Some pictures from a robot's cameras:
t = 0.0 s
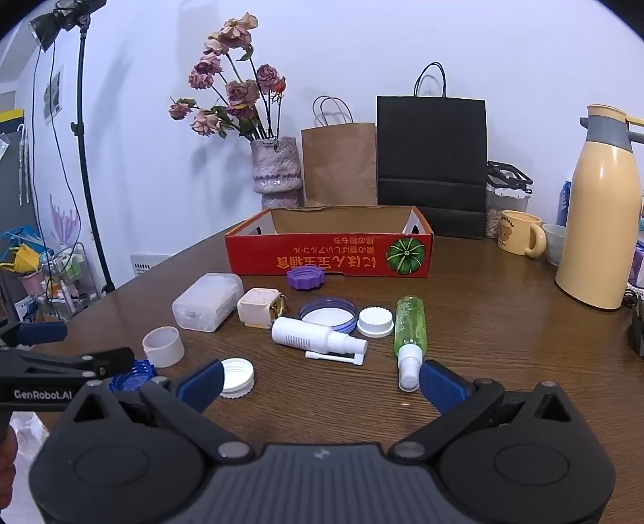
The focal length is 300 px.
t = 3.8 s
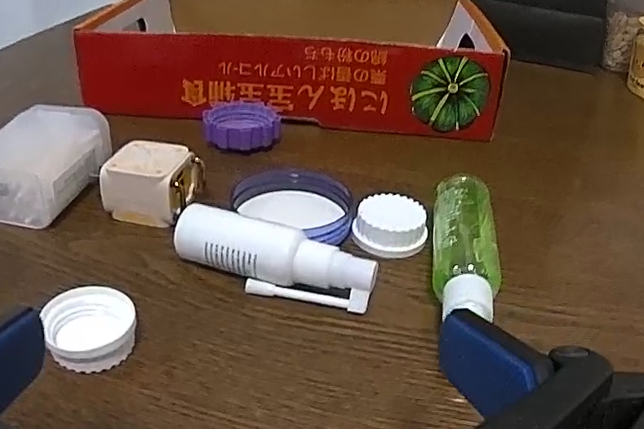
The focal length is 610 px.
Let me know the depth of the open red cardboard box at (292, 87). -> That's 444mm.
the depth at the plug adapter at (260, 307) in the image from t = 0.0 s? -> Close to 337mm.
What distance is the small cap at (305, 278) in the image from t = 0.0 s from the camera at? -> It's about 422mm away.
